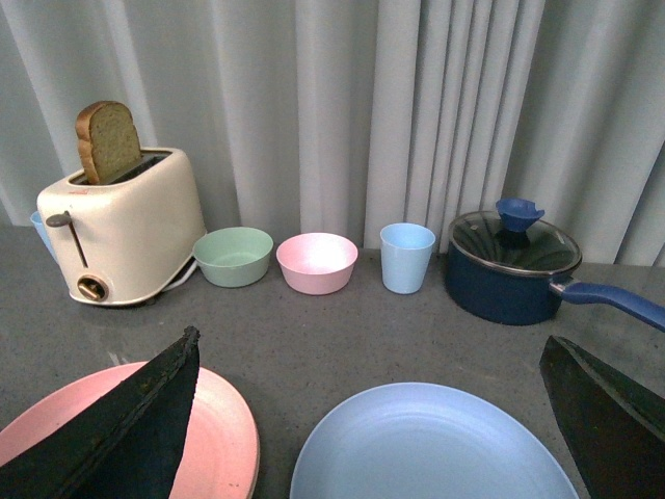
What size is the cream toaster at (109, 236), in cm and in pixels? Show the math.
Physical span ≈ 20.6 cm
Edges: (56, 255), (199, 204)
Apparent span = √((199 - 56)² + (255 - 204)²) = 152 px
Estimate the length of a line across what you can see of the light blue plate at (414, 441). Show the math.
Physical span ≈ 20.1 cm
Edges: (307, 440), (538, 440)
Apparent span = 538 - 307 = 231 px
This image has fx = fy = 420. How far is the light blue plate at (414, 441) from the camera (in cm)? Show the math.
Distance from the camera = focal length × physical span / apparent span = 420 × 20.1 / 231 = 36.5 cm
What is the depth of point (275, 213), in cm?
69.7
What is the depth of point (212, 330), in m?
0.513
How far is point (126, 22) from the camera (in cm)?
54.3
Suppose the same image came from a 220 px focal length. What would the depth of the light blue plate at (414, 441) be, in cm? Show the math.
Distance from the camera = focal length × physical span / apparent span = 220 × 20.1 / 231 = 19.1 cm
